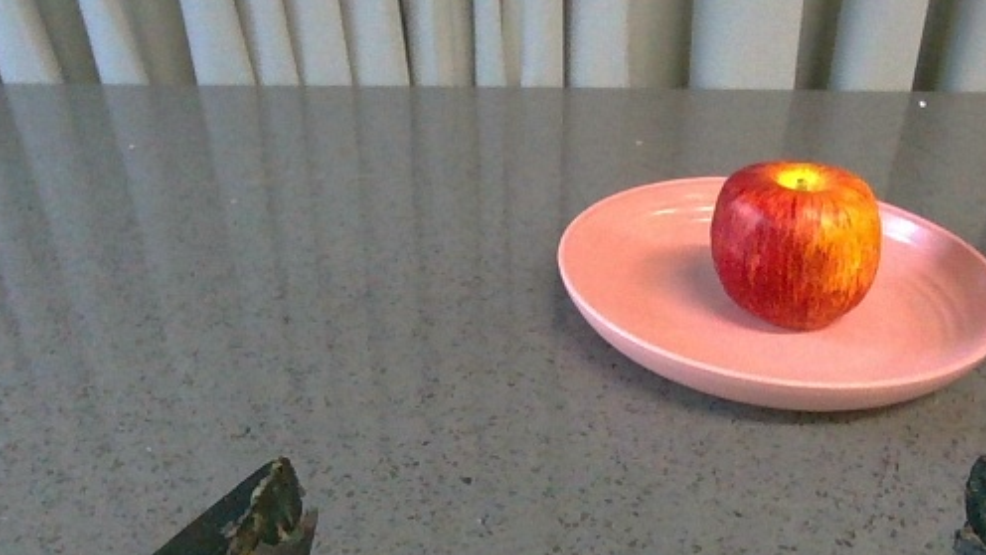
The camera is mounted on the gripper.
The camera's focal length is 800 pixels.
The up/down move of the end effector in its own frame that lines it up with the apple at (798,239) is 65 millimetres down.
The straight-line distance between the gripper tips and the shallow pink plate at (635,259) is 299 millimetres.
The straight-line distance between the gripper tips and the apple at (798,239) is 232 millimetres.
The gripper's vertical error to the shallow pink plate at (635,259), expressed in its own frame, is 110 millimetres down.
